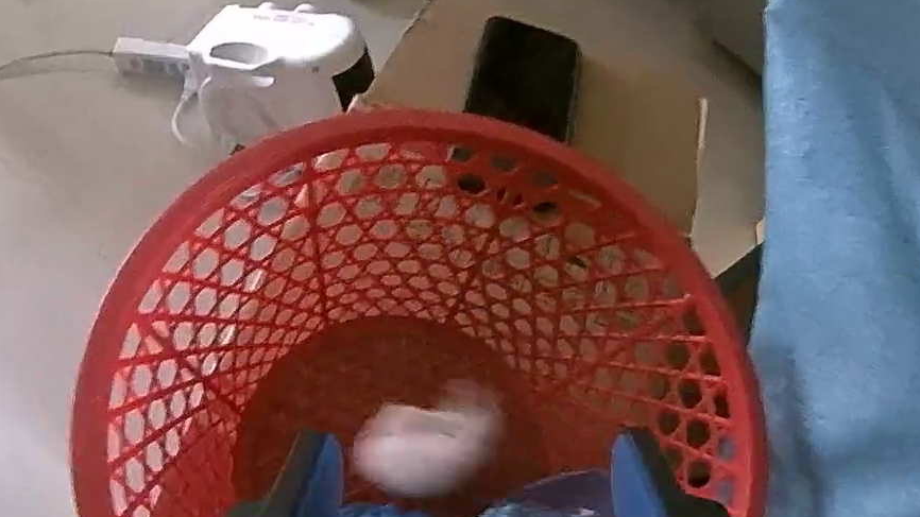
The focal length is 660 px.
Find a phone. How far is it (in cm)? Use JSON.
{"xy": [524, 75], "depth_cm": 40.9}
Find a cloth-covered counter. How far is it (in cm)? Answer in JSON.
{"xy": [899, 238], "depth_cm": 20.9}
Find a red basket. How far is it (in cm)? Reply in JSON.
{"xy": [219, 291], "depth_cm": 22.8}
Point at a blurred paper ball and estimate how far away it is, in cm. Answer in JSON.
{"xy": [426, 450], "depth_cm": 28.4}
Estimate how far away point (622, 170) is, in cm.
41.2
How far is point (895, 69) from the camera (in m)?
0.244
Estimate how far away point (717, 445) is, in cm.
22.8
